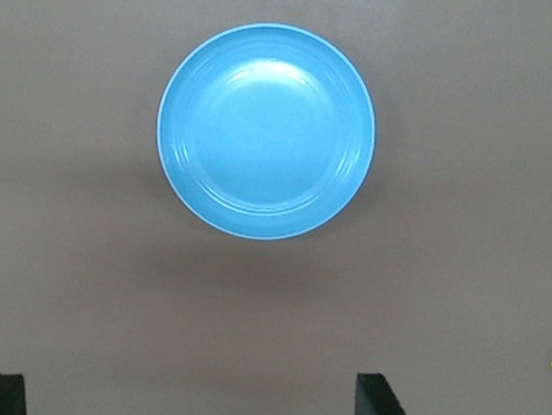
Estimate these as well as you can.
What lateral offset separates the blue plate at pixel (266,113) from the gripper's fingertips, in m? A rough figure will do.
0.05 metres to the right

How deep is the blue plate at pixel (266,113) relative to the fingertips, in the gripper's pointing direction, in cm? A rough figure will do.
approx. 37 centimetres

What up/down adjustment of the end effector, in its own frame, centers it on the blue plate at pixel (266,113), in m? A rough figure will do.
0.09 metres up

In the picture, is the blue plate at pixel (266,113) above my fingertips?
yes

